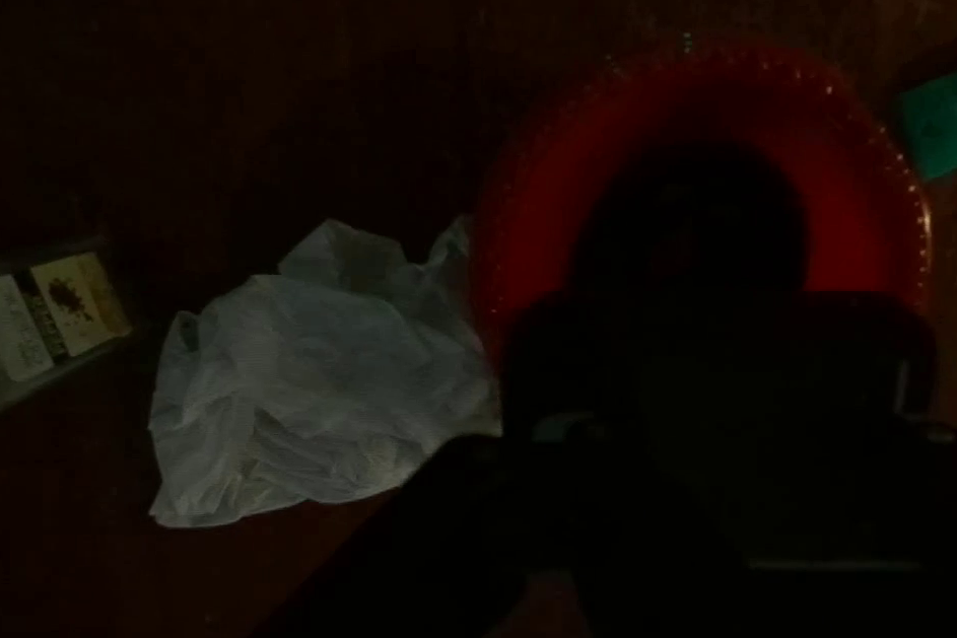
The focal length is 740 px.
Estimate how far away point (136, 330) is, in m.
0.279
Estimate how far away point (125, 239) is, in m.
0.283
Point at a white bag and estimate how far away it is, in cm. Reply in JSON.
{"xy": [328, 374], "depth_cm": 28.6}
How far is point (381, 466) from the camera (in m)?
0.298
